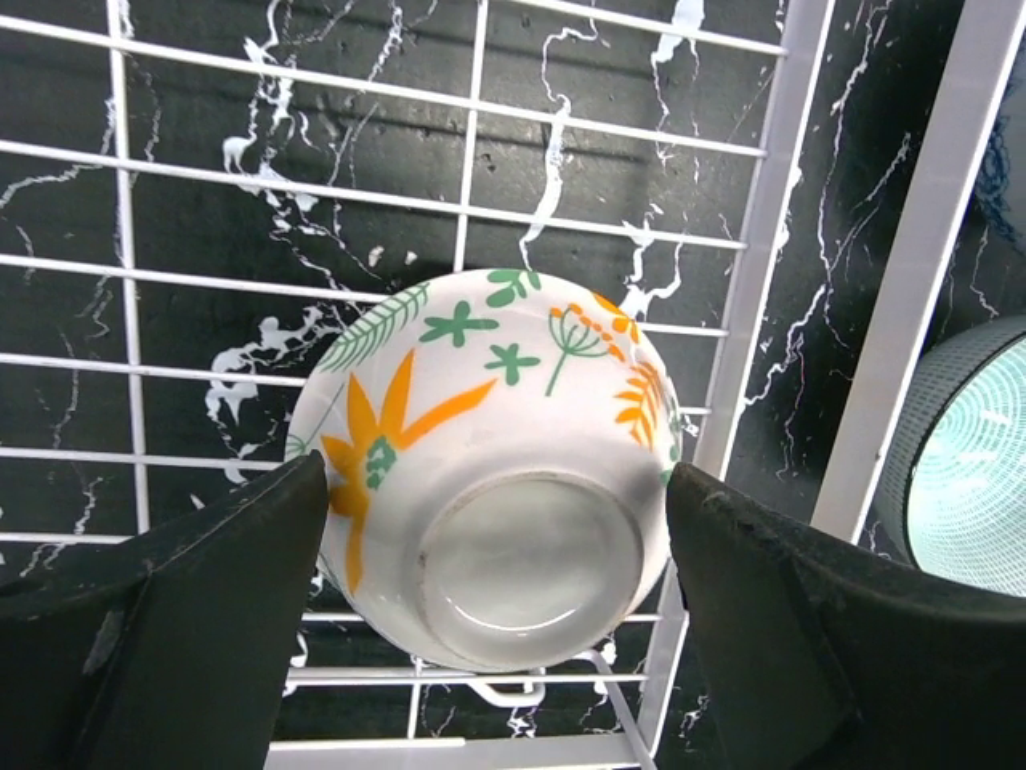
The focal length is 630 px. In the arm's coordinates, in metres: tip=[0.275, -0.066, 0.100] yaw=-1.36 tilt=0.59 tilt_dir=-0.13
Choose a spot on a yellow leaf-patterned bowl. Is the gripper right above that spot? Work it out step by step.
Yellow leaf-patterned bowl: at (489, 417)
Spot straight below the gripper: (493, 469)
Error right in the image ~ -0.004 m
Error up in the image ~ 0.018 m
Image right, in the arm's axes = (cos(yaw), sin(yaw)) = (cos(-1.36), sin(-1.36)) = (0.209, -0.978)
Image up, in the arm's axes = (-sin(yaw), cos(yaw)) = (0.978, 0.209)
Move = error right * image right + error up * image up = -0.004 * (0.209, -0.978) + 0.018 * (0.978, 0.209) = (0.017, 0.008) m
Goal = tip + move = (0.275, -0.066) + (0.017, 0.008) = (0.292, -0.058) m
Length of the move = sqrt(0.017**2 + 0.008**2) = 0.019 m
Lined up (within 0.02 m)? 0.019 < 0.02, so yes
